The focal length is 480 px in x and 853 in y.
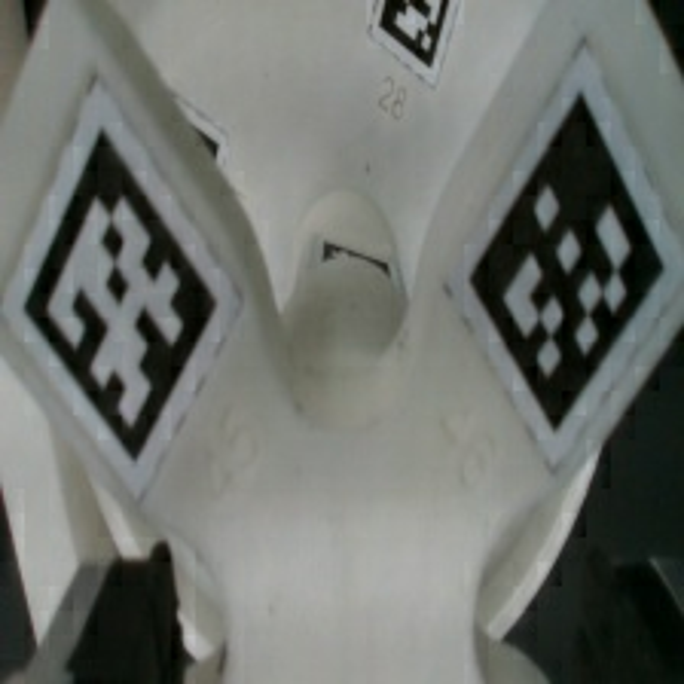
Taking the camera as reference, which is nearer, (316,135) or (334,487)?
(334,487)

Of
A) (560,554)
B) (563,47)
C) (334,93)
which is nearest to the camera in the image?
(563,47)

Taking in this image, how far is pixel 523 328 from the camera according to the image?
0.069 metres

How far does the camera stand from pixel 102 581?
0.071m

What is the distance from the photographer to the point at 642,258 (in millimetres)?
67

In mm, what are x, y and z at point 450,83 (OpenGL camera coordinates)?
(36, 50, -169)

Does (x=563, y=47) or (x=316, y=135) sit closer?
(x=563, y=47)

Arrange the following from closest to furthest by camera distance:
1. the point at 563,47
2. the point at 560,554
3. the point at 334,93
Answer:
the point at 563,47
the point at 334,93
the point at 560,554

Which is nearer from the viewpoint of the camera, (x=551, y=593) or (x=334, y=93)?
(x=334, y=93)

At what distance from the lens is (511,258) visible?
0.067 meters

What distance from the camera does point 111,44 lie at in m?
0.064

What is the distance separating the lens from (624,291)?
68mm

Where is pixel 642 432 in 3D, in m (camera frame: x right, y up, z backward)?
(0.123, -0.022, -0.201)

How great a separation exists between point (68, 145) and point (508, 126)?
2.32 inches

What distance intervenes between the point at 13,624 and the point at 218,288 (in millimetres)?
202

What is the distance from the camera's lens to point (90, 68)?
0.208 ft

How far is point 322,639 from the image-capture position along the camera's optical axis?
0.079 m

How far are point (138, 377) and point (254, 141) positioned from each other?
109 mm

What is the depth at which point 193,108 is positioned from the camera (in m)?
0.168

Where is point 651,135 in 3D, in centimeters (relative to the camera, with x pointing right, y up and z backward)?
(4.1, 1.5, -6.4)

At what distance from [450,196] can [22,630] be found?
0.739ft

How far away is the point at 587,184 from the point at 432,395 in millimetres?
26

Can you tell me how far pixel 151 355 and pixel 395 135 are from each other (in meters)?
0.119
